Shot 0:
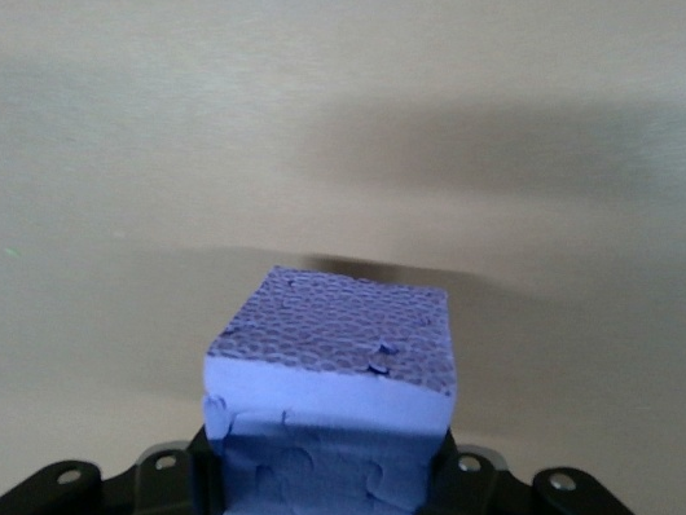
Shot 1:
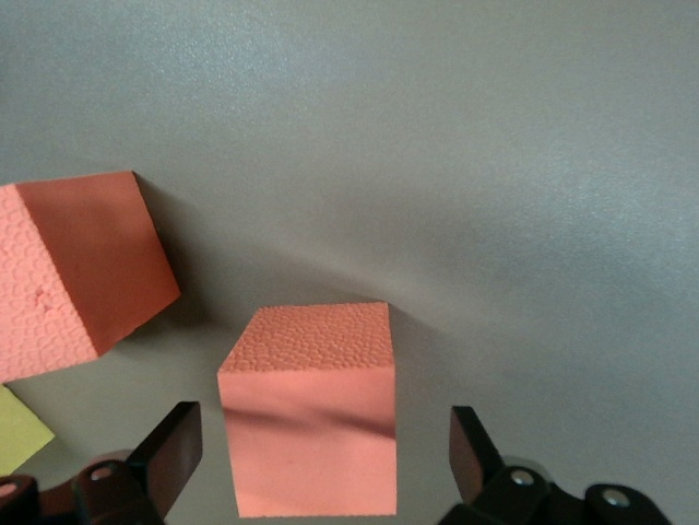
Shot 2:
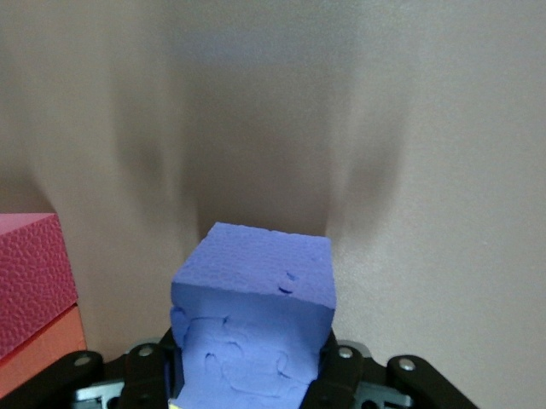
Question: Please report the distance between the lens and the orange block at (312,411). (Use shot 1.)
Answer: 0.14 meters

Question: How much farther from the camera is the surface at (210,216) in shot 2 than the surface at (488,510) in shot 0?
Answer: 0.08 meters

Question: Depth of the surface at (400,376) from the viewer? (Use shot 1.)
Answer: 0.20 meters

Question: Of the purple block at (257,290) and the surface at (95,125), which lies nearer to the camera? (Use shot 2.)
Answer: the purple block at (257,290)

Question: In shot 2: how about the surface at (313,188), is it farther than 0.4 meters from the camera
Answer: no

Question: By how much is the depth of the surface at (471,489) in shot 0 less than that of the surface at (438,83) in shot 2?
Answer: 0.04 meters

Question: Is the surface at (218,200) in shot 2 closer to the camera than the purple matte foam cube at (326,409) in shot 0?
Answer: no

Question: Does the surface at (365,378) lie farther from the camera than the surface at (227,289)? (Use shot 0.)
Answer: no

